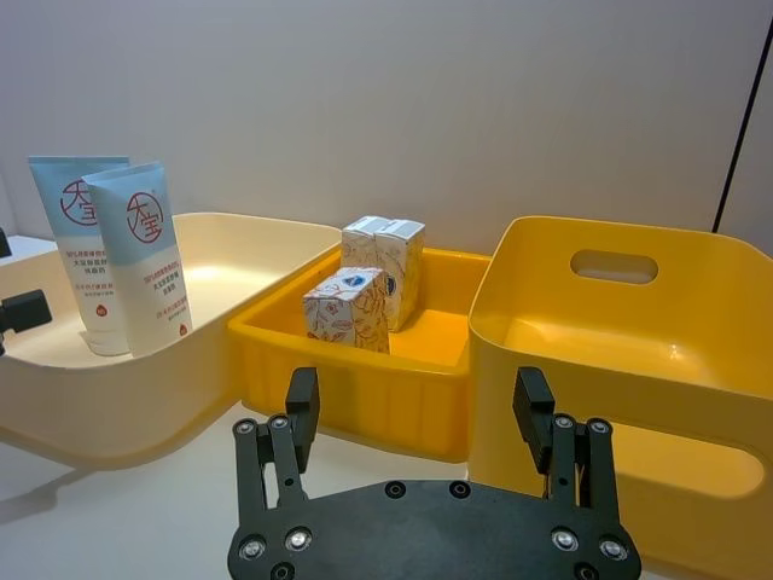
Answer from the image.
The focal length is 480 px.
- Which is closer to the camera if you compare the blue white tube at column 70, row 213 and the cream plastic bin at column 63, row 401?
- the cream plastic bin
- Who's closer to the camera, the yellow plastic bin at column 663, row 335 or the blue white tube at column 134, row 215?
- the blue white tube
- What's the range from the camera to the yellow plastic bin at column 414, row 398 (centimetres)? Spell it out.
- thirty-one centimetres
